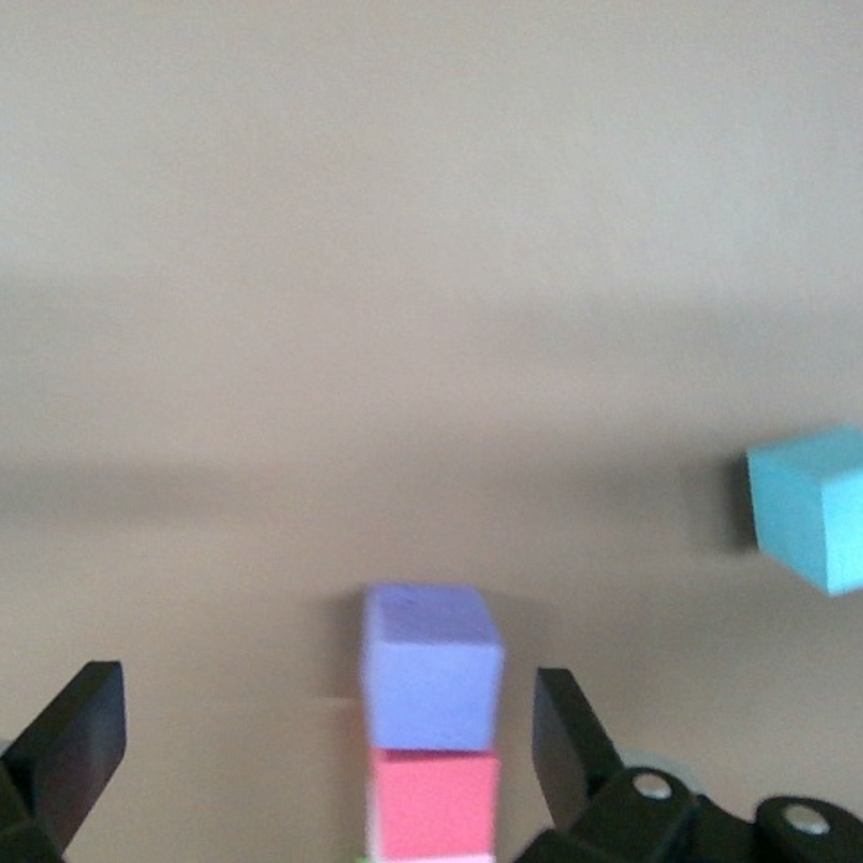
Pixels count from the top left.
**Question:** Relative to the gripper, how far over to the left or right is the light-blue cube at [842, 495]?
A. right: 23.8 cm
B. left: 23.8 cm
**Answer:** A.

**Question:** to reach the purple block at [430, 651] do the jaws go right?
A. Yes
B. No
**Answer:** A.

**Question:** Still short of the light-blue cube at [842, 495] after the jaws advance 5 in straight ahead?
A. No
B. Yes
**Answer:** B.

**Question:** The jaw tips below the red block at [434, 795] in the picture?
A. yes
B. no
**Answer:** B.

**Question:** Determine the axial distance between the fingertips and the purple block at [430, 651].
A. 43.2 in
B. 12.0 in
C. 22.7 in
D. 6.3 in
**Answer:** D.

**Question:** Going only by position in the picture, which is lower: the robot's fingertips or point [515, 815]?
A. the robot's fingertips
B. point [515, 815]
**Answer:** B.

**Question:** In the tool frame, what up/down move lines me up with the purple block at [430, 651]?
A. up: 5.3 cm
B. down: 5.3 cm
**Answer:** B.

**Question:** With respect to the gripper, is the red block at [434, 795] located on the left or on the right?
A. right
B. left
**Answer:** A.

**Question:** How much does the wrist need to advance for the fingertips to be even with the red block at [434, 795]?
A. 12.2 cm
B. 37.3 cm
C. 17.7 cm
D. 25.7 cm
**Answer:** C.

